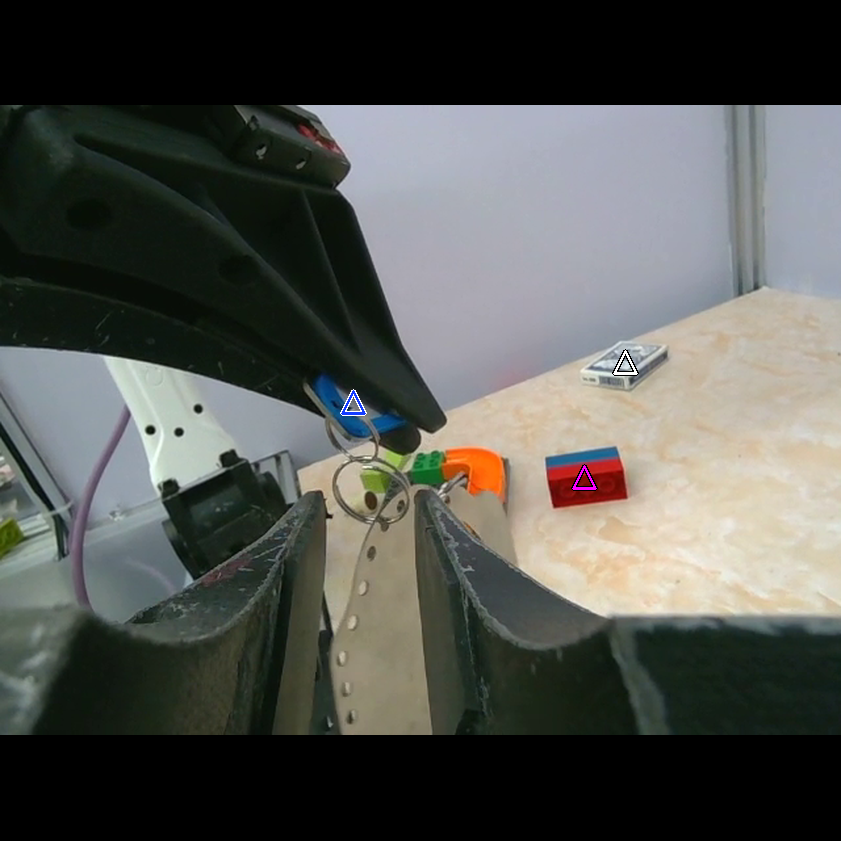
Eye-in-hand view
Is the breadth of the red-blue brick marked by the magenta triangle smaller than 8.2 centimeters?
yes
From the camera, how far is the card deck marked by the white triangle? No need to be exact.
The camera is 68 centimeters from the card deck marked by the white triangle.
